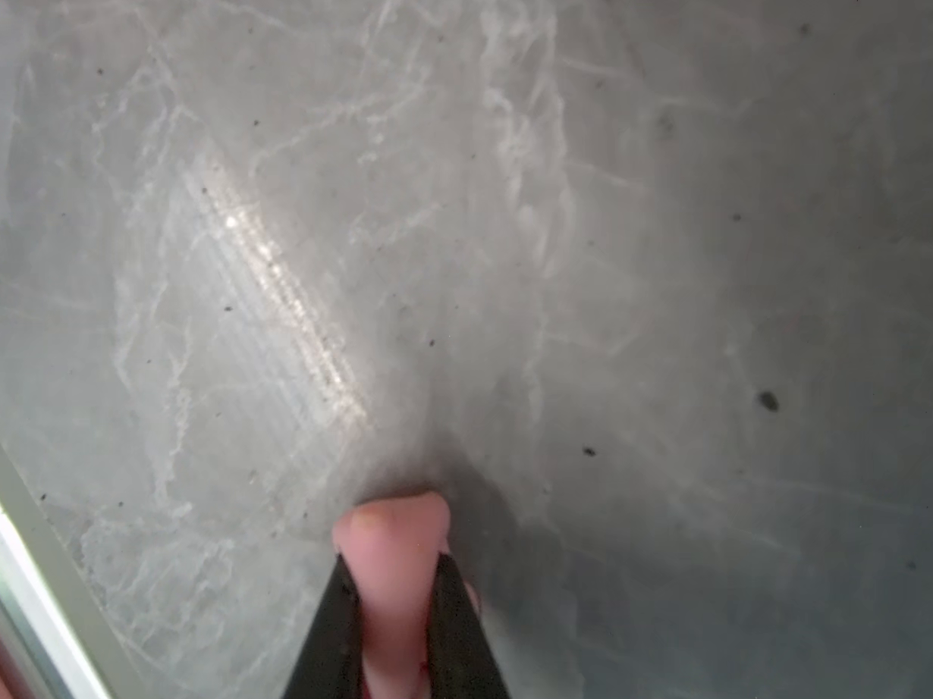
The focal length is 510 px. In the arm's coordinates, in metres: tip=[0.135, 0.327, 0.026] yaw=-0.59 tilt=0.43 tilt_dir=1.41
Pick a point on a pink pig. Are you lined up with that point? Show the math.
Pink pig: at (394, 528)
Spot straight below the gripper: (389, 580)
Error right in the image ~ 0.002 m
Error up in the image ~ 0.012 m
Image right, in the arm's axes = (cos(yaw), sin(yaw)) = (cos(-0.59), sin(-0.59)) = (0.831, -0.556)
Image up, in the arm's axes = (-sin(yaw), cos(yaw)) = (0.556, 0.831)
Move = error right * image right + error up * image up = 0.002 * (0.831, -0.556) + 0.012 * (0.556, 0.831) = (0.008, 0.009) m
New position = tip + move = (0.135, 0.327) + (0.008, 0.009) = (0.143, 0.336) m
Length of the move = sqrt(0.008**2 + 0.009**2) = 0.012 m
Lined up (within 0.02 m)? 0.012 < 0.02, so yes
